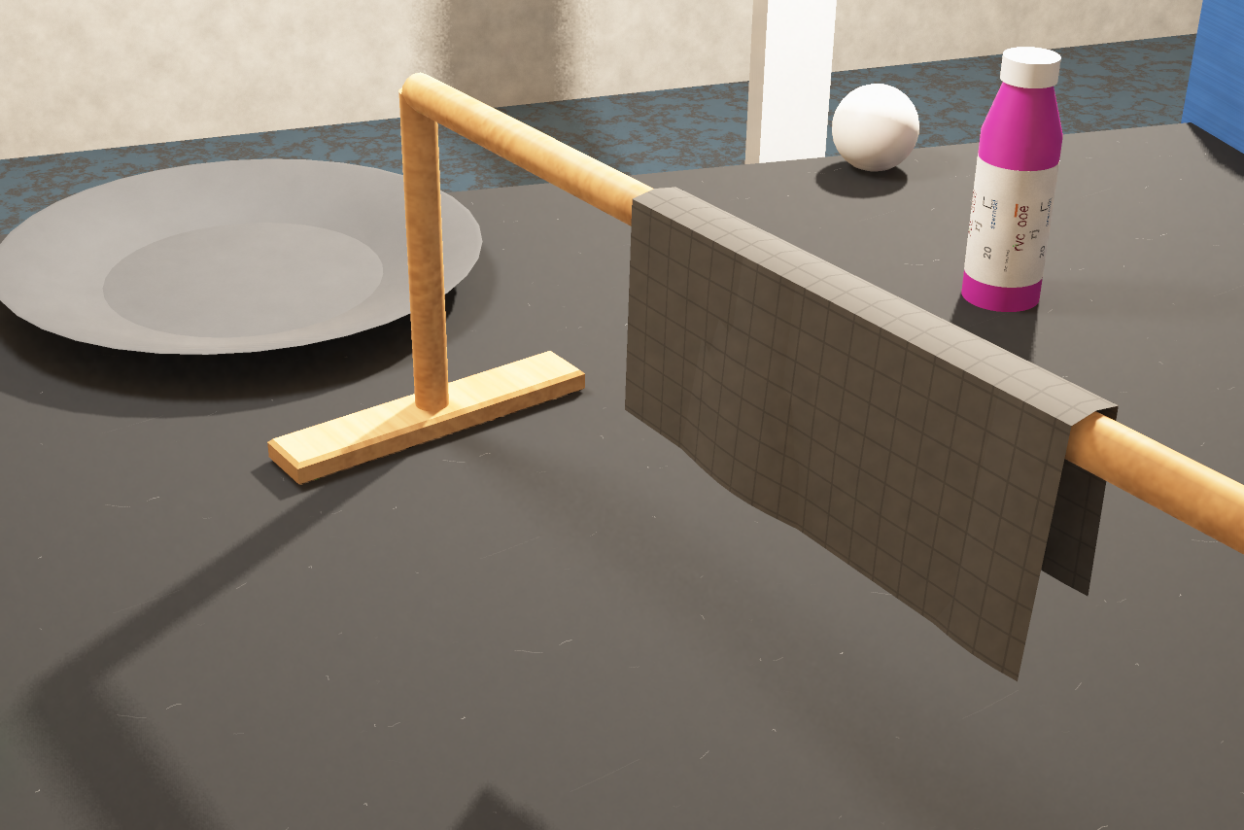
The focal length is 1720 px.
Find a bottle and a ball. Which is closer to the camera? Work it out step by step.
Bottle: pixel (1015, 185), depth: about 92.0 cm
Ball: pixel (875, 127), depth: about 110.4 cm
Compare the depths: 92.0 < 110.4
Closer: bottle
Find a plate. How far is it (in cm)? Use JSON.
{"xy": [224, 257], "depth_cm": 99.8}
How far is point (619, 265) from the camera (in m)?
1.00
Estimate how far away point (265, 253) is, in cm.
100.3
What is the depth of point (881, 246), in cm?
103.3
